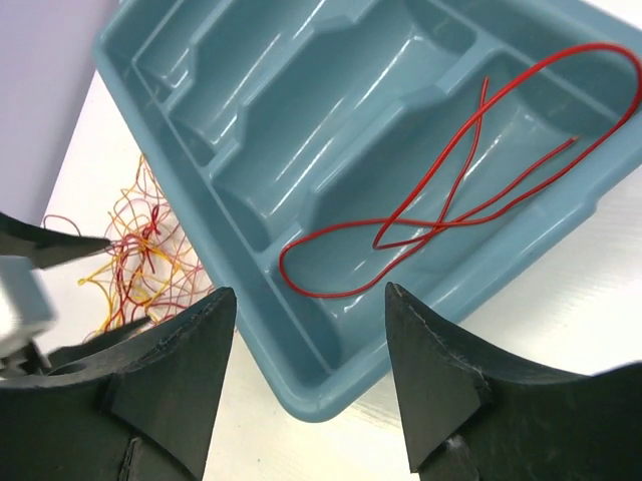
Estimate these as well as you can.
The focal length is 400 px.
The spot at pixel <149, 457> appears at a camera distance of 3.0 in.
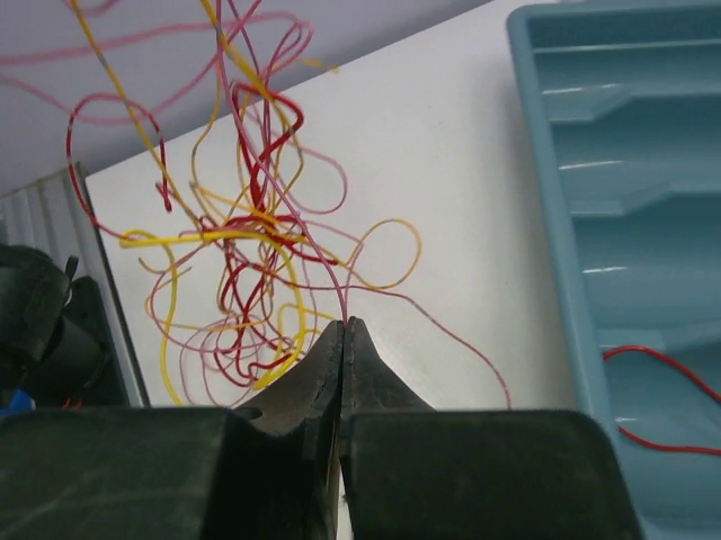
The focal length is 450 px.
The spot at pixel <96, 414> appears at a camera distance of 1.4 in.
